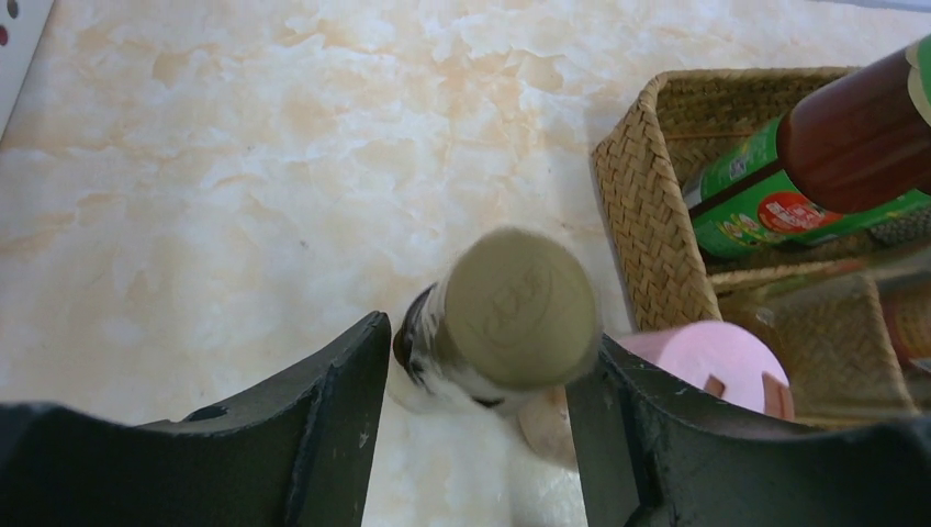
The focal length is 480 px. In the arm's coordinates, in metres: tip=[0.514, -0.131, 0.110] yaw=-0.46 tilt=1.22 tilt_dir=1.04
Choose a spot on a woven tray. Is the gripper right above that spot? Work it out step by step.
Woven tray: pixel (699, 110)
Where the gripper would land: (473, 325)
Error right in the picture ≈ 0.140 m
Error up in the picture ≈ 0.139 m
Picture right, in the arm's axes = (cos(yaw), sin(yaw)) = (cos(-0.46), sin(-0.46)) = (0.896, -0.444)
Picture up, in the arm's axes = (-sin(yaw), cos(yaw)) = (0.444, 0.896)
Move = error right × picture right + error up × picture up = 0.140 × (0.896, -0.444) + 0.139 × (0.444, 0.896) = (0.187, 0.062) m
Target = tip + move = (0.514, -0.131) + (0.187, 0.062) = (0.701, -0.069) m
Distance to move = √(0.187² + 0.062²) = 0.197 m
Lined up (within 0.02 m)? 0.197 ≥ 0.02, so no
